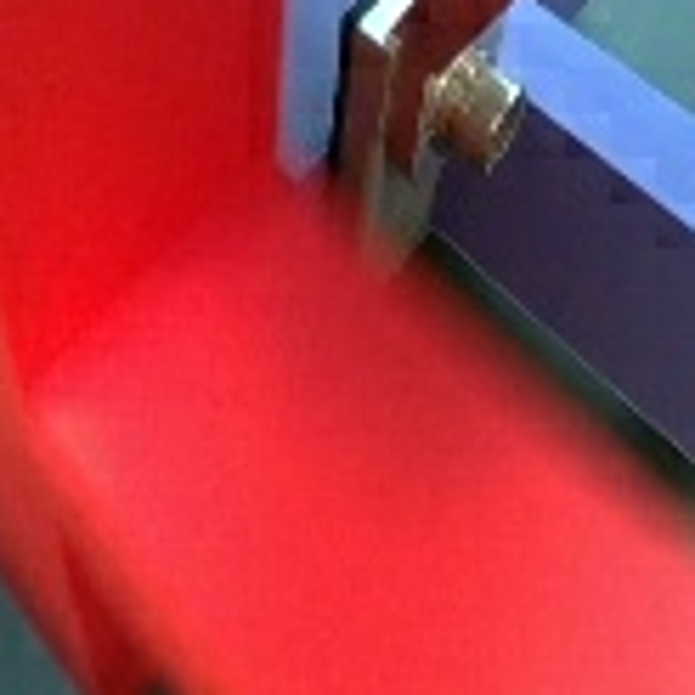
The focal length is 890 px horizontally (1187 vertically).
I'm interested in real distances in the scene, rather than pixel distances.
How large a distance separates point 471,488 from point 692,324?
8.5 centimetres

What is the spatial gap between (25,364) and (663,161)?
0.358 feet

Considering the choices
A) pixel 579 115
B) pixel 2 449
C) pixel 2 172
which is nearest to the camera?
pixel 2 172

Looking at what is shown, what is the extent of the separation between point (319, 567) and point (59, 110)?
1.27 inches

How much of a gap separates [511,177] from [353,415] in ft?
0.291

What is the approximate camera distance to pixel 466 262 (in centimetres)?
17.3

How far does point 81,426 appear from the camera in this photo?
0.237 feet

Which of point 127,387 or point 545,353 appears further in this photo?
point 545,353

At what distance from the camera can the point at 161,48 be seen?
63 mm

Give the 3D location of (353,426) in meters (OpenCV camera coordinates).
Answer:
(0.000, 0.005, 0.075)

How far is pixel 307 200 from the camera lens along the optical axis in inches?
3.32

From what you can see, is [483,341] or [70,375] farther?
[483,341]

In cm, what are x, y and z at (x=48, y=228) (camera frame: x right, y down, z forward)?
(-2.2, -0.7, 6.3)

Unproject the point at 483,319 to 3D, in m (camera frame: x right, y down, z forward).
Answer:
(0.024, -0.004, 0.168)

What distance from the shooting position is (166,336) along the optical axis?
0.076m

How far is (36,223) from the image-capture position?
0.200 ft

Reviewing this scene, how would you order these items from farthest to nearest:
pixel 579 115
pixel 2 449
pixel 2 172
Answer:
pixel 579 115 > pixel 2 449 > pixel 2 172

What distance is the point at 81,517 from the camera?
2.87 inches

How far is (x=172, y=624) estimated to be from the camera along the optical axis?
0.068m

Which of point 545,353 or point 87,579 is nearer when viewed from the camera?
point 87,579

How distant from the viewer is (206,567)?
0.068 metres
